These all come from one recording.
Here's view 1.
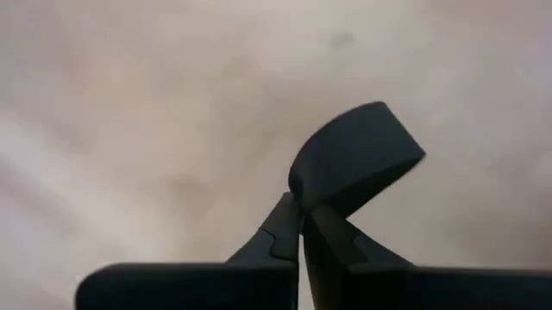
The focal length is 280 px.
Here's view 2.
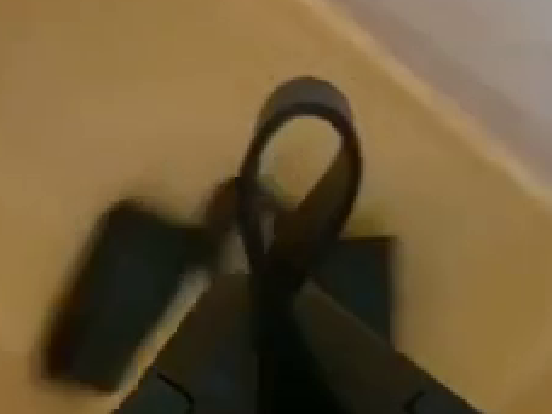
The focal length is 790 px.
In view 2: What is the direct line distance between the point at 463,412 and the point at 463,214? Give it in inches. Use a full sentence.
The distance from the point at 463,412 to the point at 463,214 is 5.5 inches.
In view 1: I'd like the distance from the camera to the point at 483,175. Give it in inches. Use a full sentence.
The camera sees the point at 483,175 at a depth of 6.0 inches.
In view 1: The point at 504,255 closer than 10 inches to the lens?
Yep
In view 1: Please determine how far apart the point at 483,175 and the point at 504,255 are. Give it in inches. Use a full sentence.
A string stretched from the point at 483,175 to the point at 504,255 would measure 2.1 inches.
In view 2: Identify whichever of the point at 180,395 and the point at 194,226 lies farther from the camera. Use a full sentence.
Ranking the point at 180,395 and the point at 194,226 by depth, the farther comes out as the point at 194,226.
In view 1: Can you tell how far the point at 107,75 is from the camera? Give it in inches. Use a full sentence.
The estimated depth of the point at 107,75 from the camera is 6.7 inches.
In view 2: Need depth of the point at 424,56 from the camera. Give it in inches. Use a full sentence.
The image puts the point at 424,56 at a depth of 7.6 inches.
